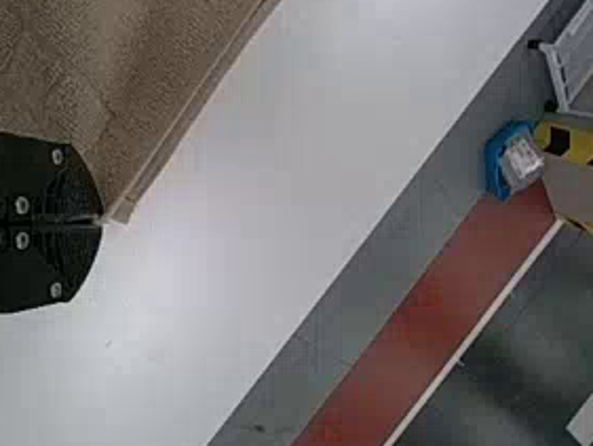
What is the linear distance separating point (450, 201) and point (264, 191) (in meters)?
1.809

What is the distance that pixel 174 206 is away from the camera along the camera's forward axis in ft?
1.010

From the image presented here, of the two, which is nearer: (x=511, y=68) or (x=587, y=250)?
(x=511, y=68)

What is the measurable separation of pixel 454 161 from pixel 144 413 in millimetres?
1781

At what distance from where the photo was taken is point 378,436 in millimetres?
2636

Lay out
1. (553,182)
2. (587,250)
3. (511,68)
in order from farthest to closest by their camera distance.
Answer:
(587,250), (553,182), (511,68)

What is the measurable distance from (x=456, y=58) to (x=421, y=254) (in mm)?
1724

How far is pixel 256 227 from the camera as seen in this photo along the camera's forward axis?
1.173 ft

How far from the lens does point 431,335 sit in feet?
8.132

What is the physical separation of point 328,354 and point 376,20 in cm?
175.7

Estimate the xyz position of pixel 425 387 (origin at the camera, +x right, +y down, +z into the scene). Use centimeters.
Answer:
(73.7, 95.5, 273.1)

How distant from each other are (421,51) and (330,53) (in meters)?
0.094

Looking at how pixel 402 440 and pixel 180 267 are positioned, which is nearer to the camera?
pixel 180 267

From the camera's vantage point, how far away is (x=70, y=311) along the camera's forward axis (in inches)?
11.59

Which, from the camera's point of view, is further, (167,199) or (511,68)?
(511,68)

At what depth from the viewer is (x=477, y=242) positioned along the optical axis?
2340 mm

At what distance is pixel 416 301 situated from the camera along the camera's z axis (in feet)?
7.308

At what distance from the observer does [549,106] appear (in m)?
2.168

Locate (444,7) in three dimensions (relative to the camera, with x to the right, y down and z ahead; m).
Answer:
(0.117, -0.173, 0.377)

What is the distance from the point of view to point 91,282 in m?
0.296

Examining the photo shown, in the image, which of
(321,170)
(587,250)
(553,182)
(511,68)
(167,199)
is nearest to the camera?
(167,199)

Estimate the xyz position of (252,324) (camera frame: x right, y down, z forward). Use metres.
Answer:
(-0.039, 0.088, 0.396)

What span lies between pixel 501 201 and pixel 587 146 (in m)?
0.422
